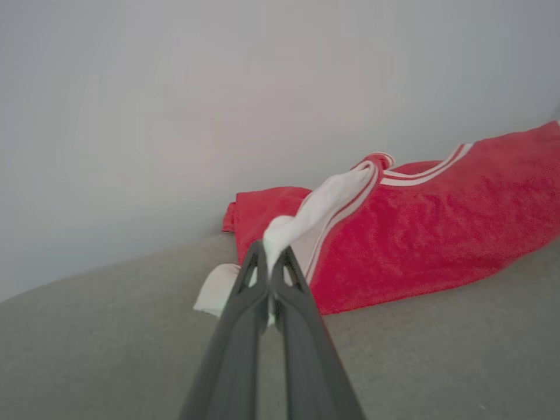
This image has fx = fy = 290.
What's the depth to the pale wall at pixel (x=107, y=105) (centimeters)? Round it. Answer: about 28 cm
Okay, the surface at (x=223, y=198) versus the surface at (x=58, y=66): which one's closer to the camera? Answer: the surface at (x=58, y=66)
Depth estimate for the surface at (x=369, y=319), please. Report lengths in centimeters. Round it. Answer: about 22 cm
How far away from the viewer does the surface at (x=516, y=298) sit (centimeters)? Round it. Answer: about 22 cm
